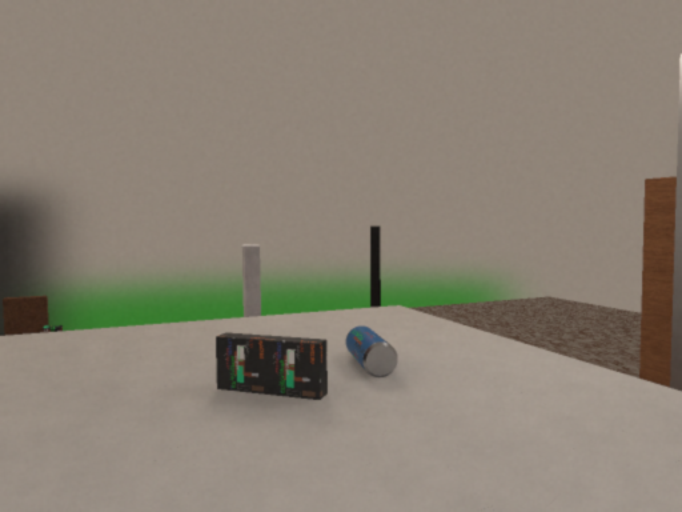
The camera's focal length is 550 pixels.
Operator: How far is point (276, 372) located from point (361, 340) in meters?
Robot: 0.168
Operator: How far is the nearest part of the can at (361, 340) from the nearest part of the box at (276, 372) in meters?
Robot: 0.085
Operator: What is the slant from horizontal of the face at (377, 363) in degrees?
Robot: 90
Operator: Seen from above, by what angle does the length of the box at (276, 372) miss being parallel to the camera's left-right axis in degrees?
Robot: 20
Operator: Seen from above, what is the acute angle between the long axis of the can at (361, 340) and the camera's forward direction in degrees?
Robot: 11
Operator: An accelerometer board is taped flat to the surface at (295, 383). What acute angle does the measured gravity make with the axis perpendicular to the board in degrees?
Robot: 90
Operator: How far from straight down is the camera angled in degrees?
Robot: 86
